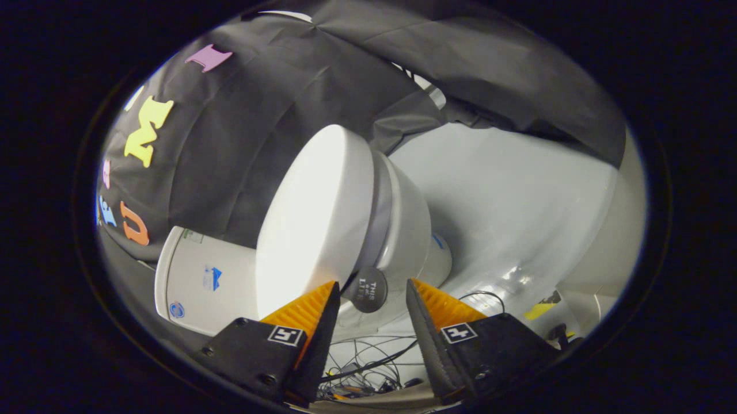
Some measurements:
Is it pixel (236, 210) or pixel (506, 145) that's farther from the camera?
=> That's pixel (236, 210).
Is it pixel (268, 175) or pixel (507, 152) that's farther from the camera?
=> That's pixel (268, 175).
Is it pixel (483, 186) or pixel (235, 200) that's farther from the camera?
=> That's pixel (235, 200).
Less than 30 cm between the lens and pixel (253, 265)?
=> No.
Checking: how far is pixel (235, 200) from pixel (236, 210)?
=> Approximately 6.9 cm.
What's the 3D distance pixel (507, 152) to pixel (483, 186)?
=> Somewhere around 16.3 cm.
